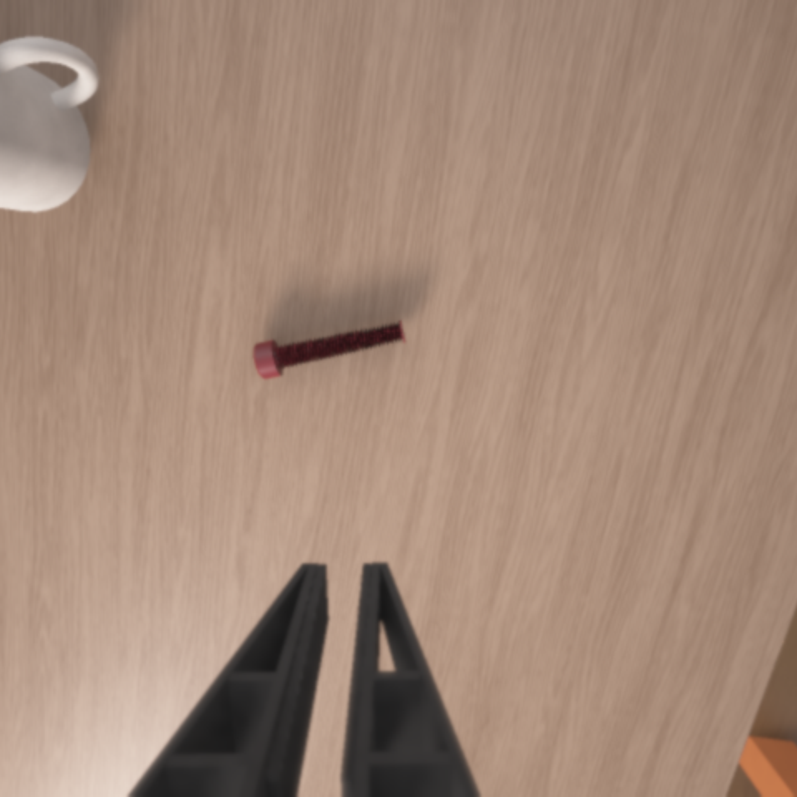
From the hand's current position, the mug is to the left.
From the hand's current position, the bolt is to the left.
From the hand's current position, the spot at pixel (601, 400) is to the right.
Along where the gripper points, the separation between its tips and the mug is 8 inches.
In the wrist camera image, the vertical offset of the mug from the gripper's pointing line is 5 inches up.
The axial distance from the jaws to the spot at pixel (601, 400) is 11 inches.
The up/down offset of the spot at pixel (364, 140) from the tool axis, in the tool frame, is 5 inches up.
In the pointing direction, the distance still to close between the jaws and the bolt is 10 inches.
